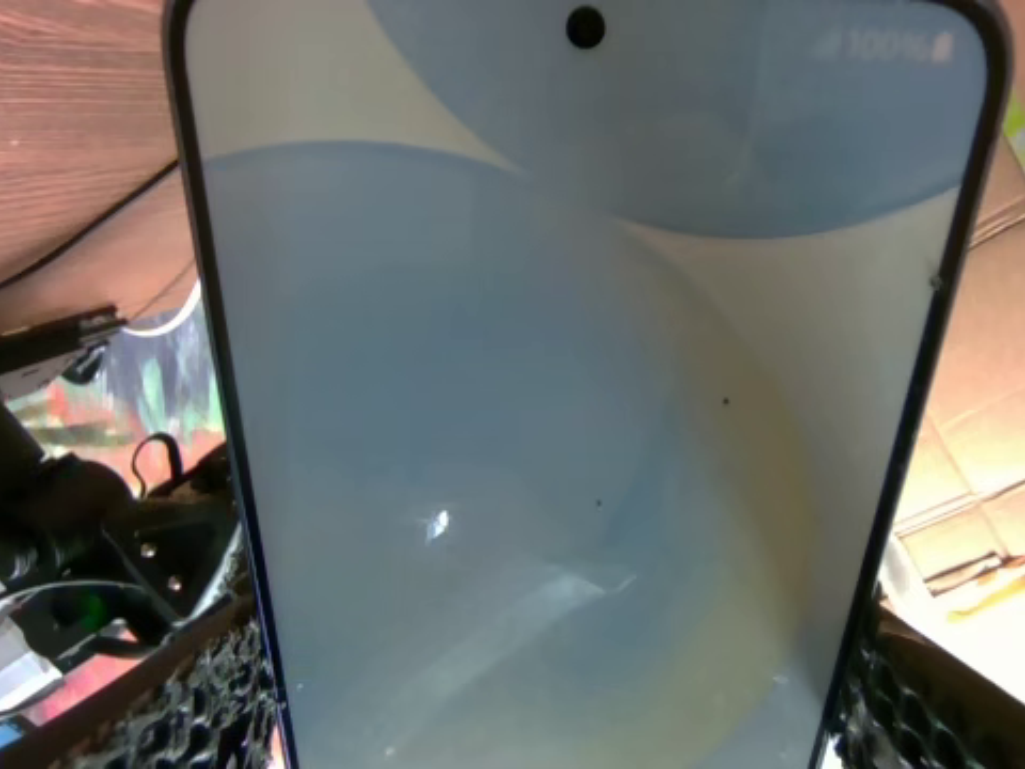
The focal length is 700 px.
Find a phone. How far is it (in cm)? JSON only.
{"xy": [584, 223], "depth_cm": 6.8}
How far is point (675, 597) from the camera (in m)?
0.084
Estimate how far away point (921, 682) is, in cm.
7.2
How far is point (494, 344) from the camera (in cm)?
7.2
